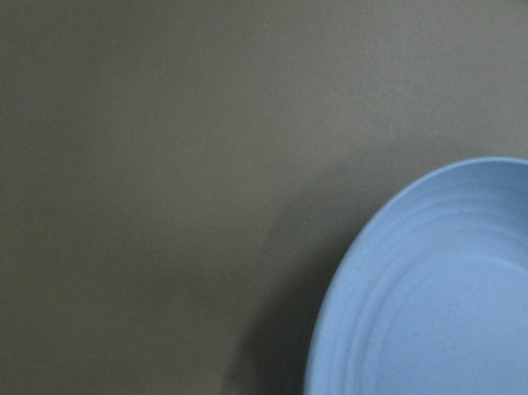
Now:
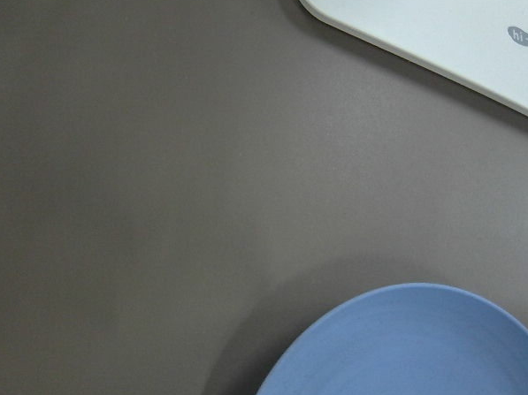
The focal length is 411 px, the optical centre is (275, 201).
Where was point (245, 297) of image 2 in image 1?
[271, 175]
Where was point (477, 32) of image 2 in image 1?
out of view
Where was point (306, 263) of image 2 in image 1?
[340, 144]
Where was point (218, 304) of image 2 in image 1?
[241, 180]
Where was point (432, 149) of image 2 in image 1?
[482, 32]
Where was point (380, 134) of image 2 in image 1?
[423, 12]
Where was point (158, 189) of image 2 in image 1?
[173, 53]
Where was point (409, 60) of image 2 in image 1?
out of view
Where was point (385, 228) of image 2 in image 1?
[430, 112]
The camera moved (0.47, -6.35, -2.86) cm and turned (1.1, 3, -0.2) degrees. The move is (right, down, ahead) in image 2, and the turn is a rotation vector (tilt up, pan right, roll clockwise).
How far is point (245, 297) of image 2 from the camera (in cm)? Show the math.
Same point in image 1: (271, 175)
Lens distortion: small
Without the rotation = (271, 175) rotated by (-1.1, -3, 0.2) degrees = (250, 183)
Parallax in y = 183 - 297 = -114 px
Pixels from centre = 183 - 201 = -18 px
Depth = (focal length * move down - pixels from centre * move ahead) / parallax = (411 * (-6.35) - (-18) * (-2.86)) / (-114) = (-2609.85 - 51.48) / (-114) = -2661.33 / (-114) = 23.3 cm
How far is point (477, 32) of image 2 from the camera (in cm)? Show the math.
Same point in image 1: out of view, so can't triangulate
Depth by eye: about 33.4 cm
